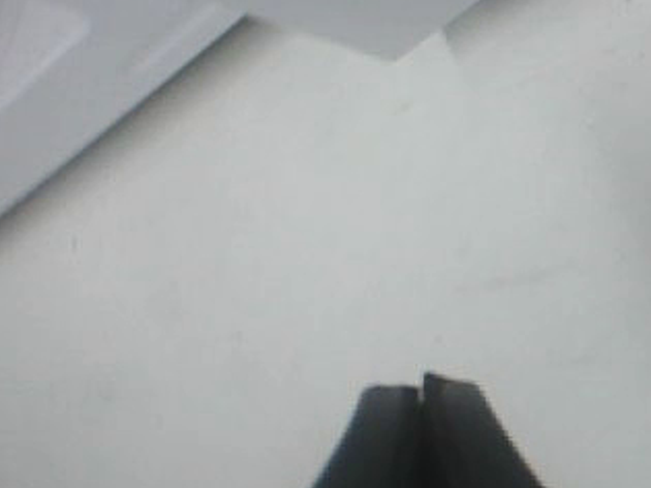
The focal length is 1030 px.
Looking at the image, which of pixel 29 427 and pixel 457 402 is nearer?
pixel 457 402

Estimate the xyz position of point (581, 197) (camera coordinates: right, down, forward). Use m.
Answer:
(0.049, -0.009, 0.195)

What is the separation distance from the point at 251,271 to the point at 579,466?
96 mm

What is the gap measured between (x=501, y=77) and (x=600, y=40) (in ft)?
0.07

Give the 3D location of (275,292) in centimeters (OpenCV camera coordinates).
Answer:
(-1.2, 1.1, 24.6)

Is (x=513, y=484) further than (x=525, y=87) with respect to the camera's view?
No

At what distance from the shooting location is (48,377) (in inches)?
11.78

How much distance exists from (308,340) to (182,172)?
0.06 metres

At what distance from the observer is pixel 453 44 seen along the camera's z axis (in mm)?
218

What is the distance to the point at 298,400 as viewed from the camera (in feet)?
0.78

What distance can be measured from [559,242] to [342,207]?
57mm

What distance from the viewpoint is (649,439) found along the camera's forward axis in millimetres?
183

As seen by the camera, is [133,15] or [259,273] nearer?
[133,15]

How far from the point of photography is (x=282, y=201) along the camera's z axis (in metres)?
0.25

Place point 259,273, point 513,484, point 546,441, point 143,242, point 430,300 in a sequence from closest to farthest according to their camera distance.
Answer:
point 513,484, point 546,441, point 430,300, point 259,273, point 143,242

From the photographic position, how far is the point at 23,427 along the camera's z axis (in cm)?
30.4

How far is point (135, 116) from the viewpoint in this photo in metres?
0.29

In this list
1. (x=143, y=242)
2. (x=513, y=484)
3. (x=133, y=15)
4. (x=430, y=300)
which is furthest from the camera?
(x=143, y=242)

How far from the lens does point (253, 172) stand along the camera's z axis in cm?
25.5

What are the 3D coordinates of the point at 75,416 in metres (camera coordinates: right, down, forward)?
(-0.067, 0.046, 0.290)

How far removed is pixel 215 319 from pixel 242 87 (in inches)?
2.28

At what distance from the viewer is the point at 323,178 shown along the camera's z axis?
240 millimetres

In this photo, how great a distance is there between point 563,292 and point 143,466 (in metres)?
0.13
